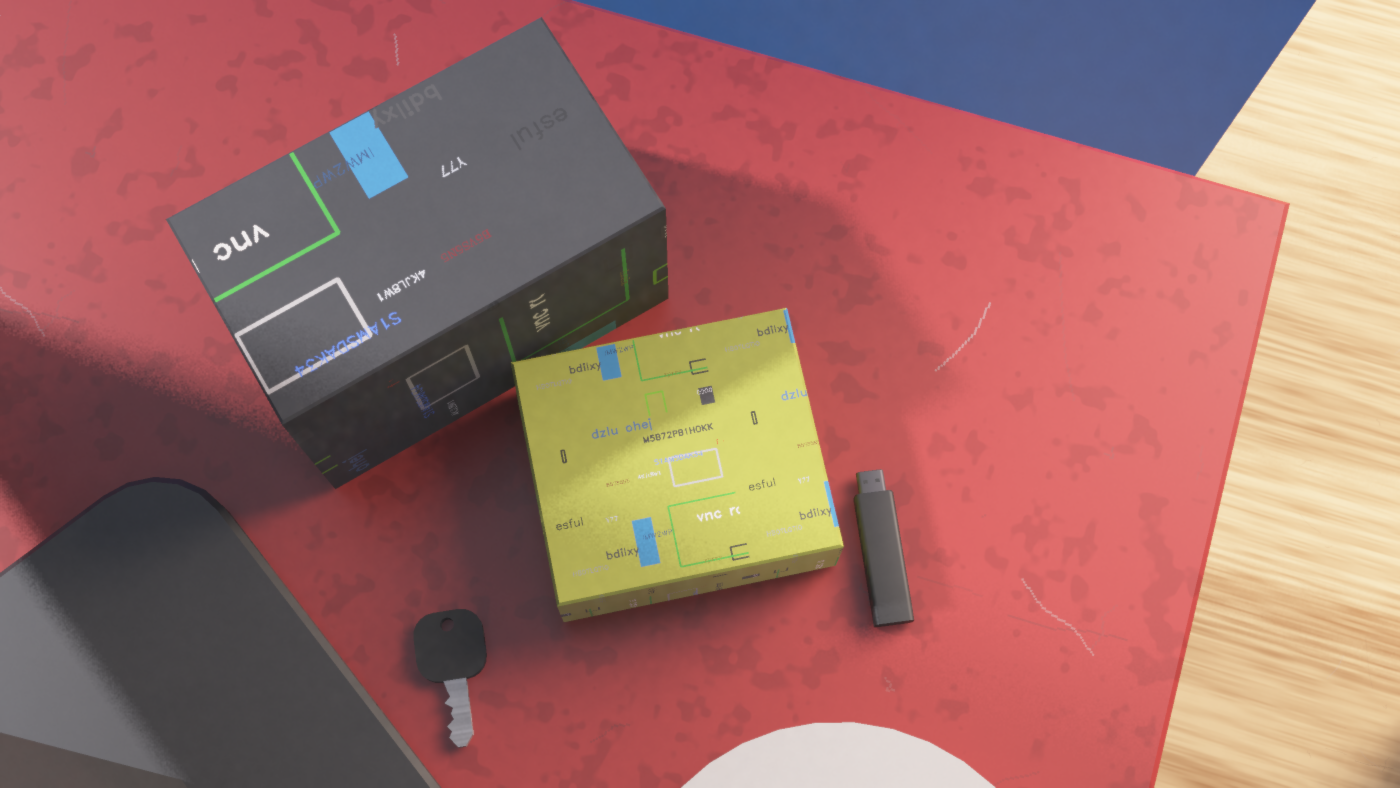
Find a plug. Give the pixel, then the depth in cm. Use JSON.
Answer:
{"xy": [882, 551], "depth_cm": 52.7}

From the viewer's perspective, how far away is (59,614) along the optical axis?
1.692ft

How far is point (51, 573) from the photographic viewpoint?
1.703 feet

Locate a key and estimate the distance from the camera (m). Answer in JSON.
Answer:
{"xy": [452, 662], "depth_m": 0.519}

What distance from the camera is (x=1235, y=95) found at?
0.755m

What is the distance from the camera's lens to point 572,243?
47.9 cm

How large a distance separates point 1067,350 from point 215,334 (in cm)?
26.2

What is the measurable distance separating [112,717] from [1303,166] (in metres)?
1.016

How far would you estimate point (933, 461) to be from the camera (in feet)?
1.773

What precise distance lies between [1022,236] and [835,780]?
18.9cm

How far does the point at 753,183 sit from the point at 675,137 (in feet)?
0.096

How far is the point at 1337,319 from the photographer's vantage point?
4.117 ft

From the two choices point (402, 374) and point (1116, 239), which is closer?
point (402, 374)

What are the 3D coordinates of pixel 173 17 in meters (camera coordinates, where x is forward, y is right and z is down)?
(0.580, -0.170, -0.122)

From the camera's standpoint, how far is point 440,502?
21.10 inches

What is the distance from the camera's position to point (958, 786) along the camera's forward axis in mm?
467

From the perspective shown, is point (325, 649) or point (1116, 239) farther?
point (1116, 239)

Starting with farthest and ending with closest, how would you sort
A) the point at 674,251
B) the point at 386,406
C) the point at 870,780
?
the point at 674,251
the point at 386,406
the point at 870,780

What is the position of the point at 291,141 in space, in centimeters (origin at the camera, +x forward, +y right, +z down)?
(56.8, -13.0, -8.0)
